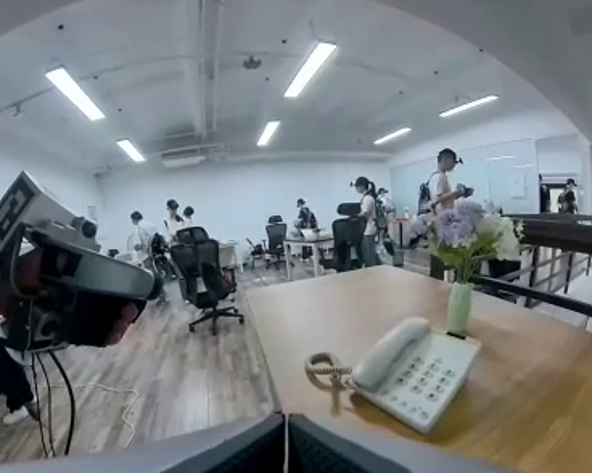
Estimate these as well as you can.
Input: Estimate the distance from the camera to the surface at column 462, row 306. Reply in plain English.
Output: Roughly 51 cm from the viewpoint.
Input: Quick check: how far is the surface at column 269, row 176 from the surface at column 301, row 298? Reply in plain English.
Output: That's roughly 513 cm.
Input: Distance of the surface at column 462, row 306 relative to the surface at column 364, row 219? Reply in plain English.
Output: It comes to 264 cm.
Input: Of the surface at column 164, row 312 and the surface at column 301, row 298, which sits deeper in the scene? Reply in plain English.
Output: The surface at column 164, row 312 is more distant.
Input: Which one is closer up, the surface at column 269, row 176 or the surface at column 364, row 219? Reply in plain English.
Output: The surface at column 364, row 219 sits closer.
Input: For this image, is the surface at column 357, row 282 less than 200 cm away from the camera? Yes or no?
Output: yes
Input: Please tell me the depth of the surface at column 435, row 119 as seen from the camera. Reply in plain English.
Output: Close to 510 cm.
